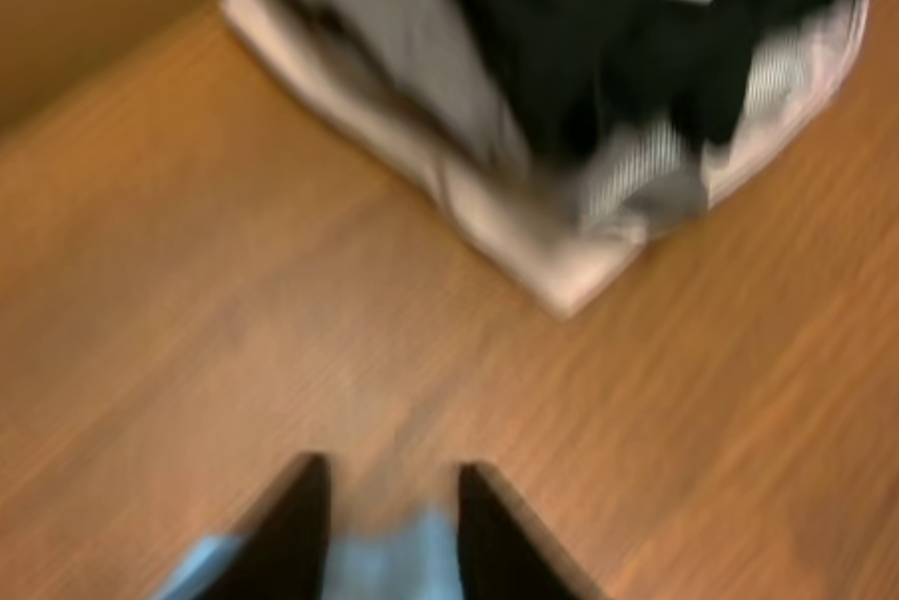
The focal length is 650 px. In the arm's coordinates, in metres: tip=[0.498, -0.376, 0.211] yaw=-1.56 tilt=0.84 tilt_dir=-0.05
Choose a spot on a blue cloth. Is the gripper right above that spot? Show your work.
Blue cloth: at (391, 575)
Where the gripper would land: (358, 507)
Offset right in the image ≈ 0.016 m
Offset up in the image ≈ -0.027 m
Image right, in the arm's axes = (cos(yaw), sin(yaw)) = (cos(-1.56), sin(-1.56)) = (0.011, -1.000)
Image up, in the arm's axes = (-sin(yaw), cos(yaw)) = (1.000, 0.011)
Move = offset right × image right + offset up × image up = 0.016 × (0.011, -1.000) + (-0.027) × (1.000, 0.011) = (-0.027, -0.016) m
Goal = tip + move = (0.498, -0.376) + (-0.027, -0.016) = (0.471, -0.392) m
Distance to move = √((-0.027)² + (-0.016)²) = 0.031 m
Lined up (within 0.02 m)? 0.031 ≥ 0.02, so no
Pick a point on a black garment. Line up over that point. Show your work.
Black garment: at (604, 54)
Where the gripper would land: (358, 507)
Offset right in the image ≈ 0.083 m
Offset up in the image ≈ 0.156 m
Image right, in the arm's axes = (cos(yaw), sin(yaw)) = (cos(-1.56), sin(-1.56)) = (0.011, -1.000)
Image up, in the arm's axes = (-sin(yaw), cos(yaw)) = (1.000, 0.011)
Move = offset right × image right + offset up × image up = 0.083 × (0.011, -1.000) + 0.156 × (1.000, 0.011) = (0.157, -0.081) m
Goal = tip + move = (0.498, -0.376) + (0.157, -0.081) = (0.655, -0.457) m
Distance to move = √(0.157² + (-0.081)²) = 0.177 m
Already lined up (within 0.02 m)? 0.177 ≥ 0.02, so no
